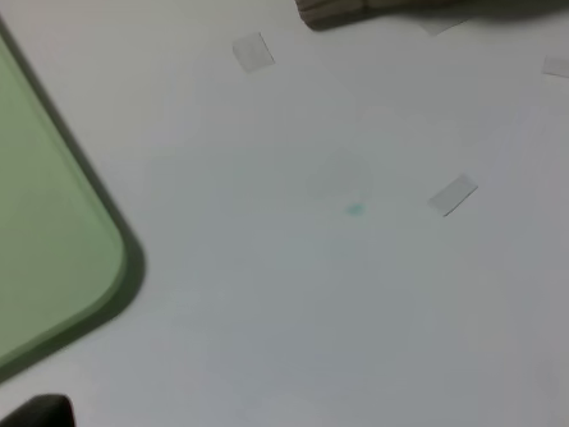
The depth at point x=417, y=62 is 46.3 cm.
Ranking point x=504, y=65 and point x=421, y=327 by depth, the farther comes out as point x=504, y=65.
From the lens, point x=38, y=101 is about 47.0 cm away.
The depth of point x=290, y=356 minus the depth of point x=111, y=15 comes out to -14.3 cm.
